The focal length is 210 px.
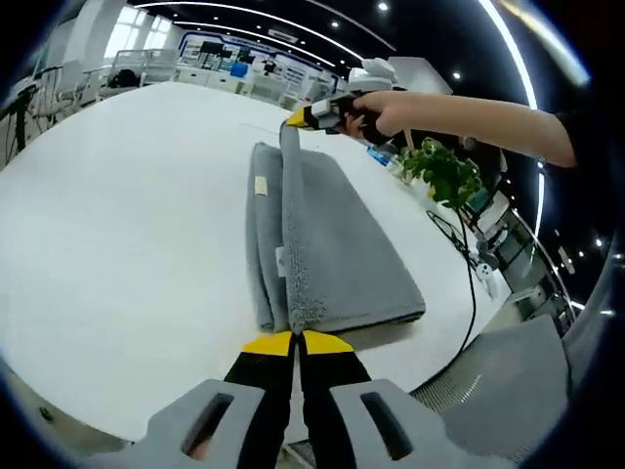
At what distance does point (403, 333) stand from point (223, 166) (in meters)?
0.30

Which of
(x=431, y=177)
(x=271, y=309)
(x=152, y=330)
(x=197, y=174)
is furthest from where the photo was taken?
(x=431, y=177)

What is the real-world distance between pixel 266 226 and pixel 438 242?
515 mm

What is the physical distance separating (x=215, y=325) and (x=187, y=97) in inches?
27.83

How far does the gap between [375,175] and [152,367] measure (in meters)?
0.74

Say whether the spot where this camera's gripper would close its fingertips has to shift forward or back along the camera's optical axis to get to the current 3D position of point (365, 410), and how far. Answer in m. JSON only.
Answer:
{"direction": "back", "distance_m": 0.080}

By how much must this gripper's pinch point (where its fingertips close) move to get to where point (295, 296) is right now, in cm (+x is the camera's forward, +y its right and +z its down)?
(0.4, -0.5, -1.3)

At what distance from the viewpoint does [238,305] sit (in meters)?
0.14

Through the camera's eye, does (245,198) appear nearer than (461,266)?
Yes

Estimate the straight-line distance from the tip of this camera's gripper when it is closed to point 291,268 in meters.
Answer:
0.04

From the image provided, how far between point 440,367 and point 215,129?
53.5cm

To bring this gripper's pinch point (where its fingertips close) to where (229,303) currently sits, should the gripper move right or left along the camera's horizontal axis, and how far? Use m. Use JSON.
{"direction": "left", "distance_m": 0.052}

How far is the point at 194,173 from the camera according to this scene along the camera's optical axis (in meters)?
0.22

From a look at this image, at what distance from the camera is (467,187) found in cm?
64.2

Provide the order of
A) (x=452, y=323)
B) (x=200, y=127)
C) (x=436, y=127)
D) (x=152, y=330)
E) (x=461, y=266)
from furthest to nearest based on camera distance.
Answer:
(x=461, y=266), (x=200, y=127), (x=452, y=323), (x=436, y=127), (x=152, y=330)

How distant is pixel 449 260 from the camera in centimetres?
45.2

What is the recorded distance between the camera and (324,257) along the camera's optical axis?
0.18 m

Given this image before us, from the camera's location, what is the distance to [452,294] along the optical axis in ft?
1.05

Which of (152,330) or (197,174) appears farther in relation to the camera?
(197,174)

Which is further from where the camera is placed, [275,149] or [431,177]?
[431,177]

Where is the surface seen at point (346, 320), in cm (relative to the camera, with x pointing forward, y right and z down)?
(13.2, 2.7, 5.7)

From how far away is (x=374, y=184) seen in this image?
0.56 m

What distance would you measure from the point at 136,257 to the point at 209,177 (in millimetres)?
141

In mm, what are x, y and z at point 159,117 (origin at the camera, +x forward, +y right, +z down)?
(288, -300, -245)

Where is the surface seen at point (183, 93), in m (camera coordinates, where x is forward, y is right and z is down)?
(0.500, -0.438, -0.511)

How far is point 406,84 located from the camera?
8.060ft

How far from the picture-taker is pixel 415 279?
0.28 m
